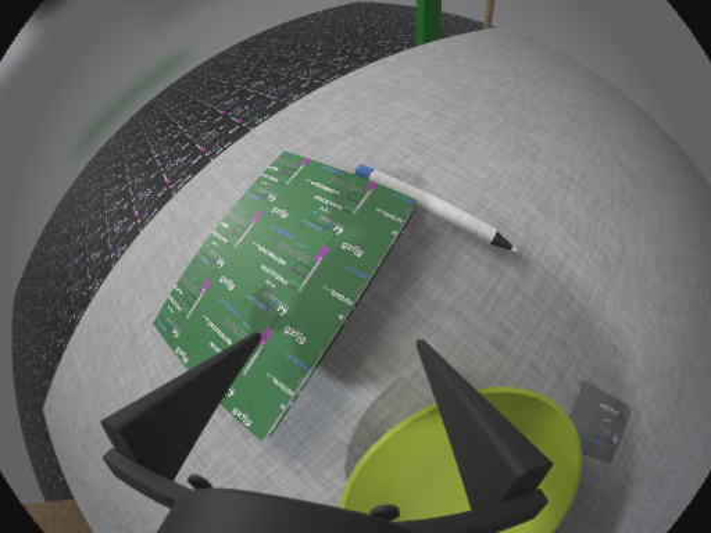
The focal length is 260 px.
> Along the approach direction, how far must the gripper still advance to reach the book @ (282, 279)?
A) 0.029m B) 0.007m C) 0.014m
A)
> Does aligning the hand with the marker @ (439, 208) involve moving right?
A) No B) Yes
B)
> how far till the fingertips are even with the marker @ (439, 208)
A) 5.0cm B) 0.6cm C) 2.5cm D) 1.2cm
A)
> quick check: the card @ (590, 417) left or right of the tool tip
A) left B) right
B)
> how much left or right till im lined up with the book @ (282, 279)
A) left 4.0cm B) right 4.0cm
A)
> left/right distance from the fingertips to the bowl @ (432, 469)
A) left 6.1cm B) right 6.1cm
B)
